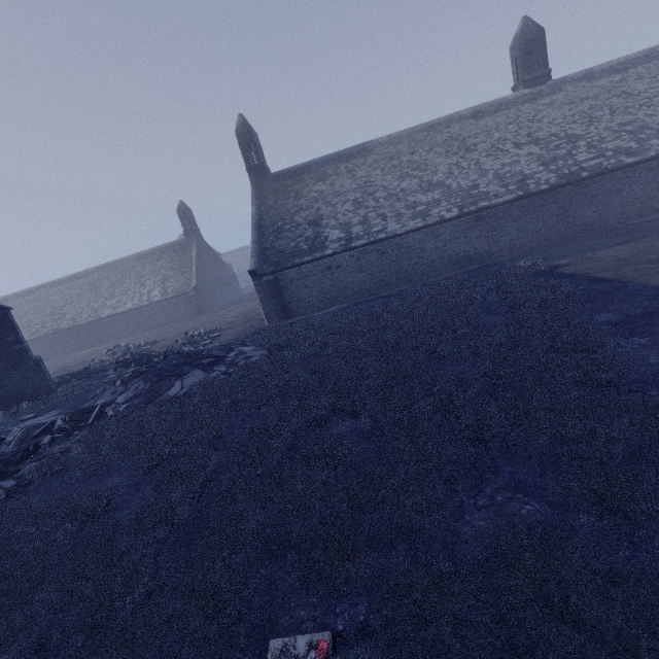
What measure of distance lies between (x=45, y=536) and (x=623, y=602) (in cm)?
746

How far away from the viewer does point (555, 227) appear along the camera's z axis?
17453mm

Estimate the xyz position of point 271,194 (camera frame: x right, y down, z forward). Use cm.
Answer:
(-389, -905, 2202)

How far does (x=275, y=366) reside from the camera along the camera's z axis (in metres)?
10.5

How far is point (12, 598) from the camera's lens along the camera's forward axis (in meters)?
4.12

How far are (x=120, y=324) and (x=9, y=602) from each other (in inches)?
1503

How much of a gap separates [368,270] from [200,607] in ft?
54.5

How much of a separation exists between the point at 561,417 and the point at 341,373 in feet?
15.5

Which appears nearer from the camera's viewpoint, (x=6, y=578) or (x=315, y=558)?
(x=315, y=558)

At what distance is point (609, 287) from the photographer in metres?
9.32

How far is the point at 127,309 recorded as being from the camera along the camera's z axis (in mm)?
36250

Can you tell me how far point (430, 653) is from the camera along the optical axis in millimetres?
2455

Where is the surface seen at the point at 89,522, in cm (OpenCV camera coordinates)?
(-415, 333, 569)

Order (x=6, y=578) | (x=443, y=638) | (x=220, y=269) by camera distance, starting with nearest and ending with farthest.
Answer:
1. (x=443, y=638)
2. (x=6, y=578)
3. (x=220, y=269)

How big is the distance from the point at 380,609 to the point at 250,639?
1.29 metres

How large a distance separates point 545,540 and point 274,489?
3.10 meters

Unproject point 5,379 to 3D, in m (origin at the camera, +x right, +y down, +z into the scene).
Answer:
(-14.98, 2.31, 15.24)

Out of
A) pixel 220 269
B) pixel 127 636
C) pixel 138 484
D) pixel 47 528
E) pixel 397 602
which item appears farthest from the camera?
pixel 220 269

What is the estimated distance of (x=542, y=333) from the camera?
23.4ft

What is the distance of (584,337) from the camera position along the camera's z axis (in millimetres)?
6406

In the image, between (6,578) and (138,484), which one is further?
(138,484)

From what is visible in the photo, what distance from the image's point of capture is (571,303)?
27.7 feet

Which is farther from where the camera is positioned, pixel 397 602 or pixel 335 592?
pixel 335 592
